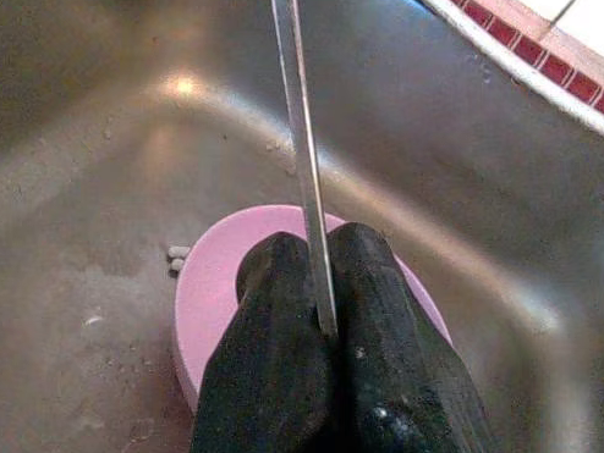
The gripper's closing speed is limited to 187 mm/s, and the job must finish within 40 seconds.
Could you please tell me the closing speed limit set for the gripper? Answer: The gripper's closing speed is limited to 187 mm/s.
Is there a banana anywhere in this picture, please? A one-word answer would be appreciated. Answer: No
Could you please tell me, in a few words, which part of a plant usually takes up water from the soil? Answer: The roots
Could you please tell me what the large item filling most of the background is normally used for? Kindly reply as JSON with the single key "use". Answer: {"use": "washing dishes"}
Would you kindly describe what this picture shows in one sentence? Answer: A dark two-fingered gripper holds a thin strip of shiny metal above a round pink item in a metal sink.
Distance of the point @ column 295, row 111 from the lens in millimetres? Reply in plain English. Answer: The camera sees the point @ column 295, row 111 at a depth of 67 mm.
